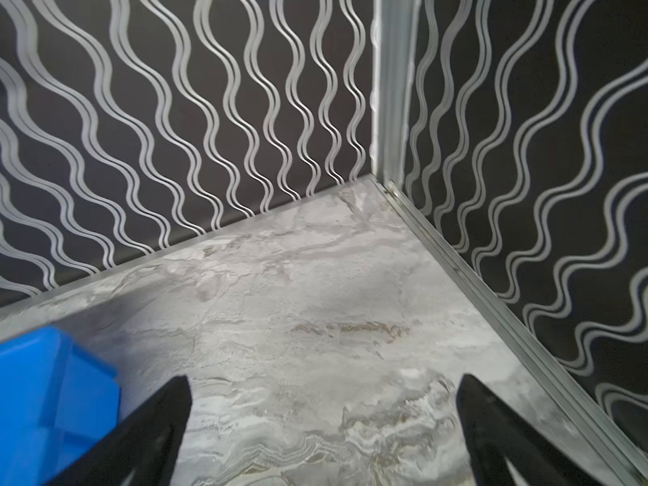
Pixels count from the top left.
Question: Along the viewing direction, how far away is the bin @ (11, 391) (m)? Round it. Just the number.
Answer: 0.20

Question: What's the camera's distance to the surface at (511, 163) (m)? Round it. Just the number.
Answer: 0.26

Question: the depth at the surface at (53, 337) (m)? Round it. Just the number.
Answer: 0.22

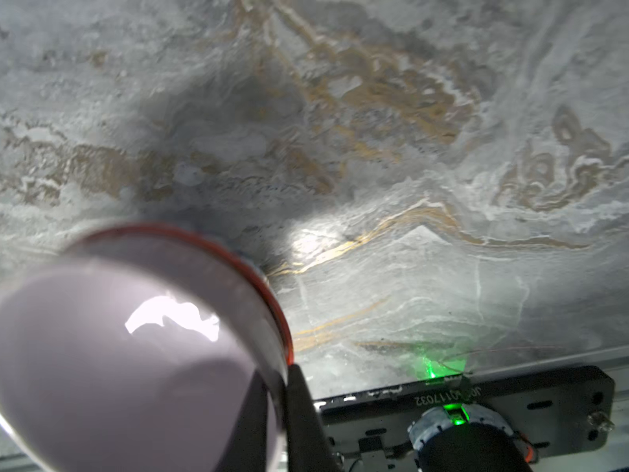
Question: Along the viewing direction, how far away is the lavender bowl @ (109, 367) (m)? Round it. Just the number.
Answer: 0.12

Question: What's the camera's distance to the surface at (128, 152) (m)? Round it. Just the number.
Answer: 0.13

Question: the depth at the surface at (212, 72) (m)? Round it. Just the number.
Answer: 0.12

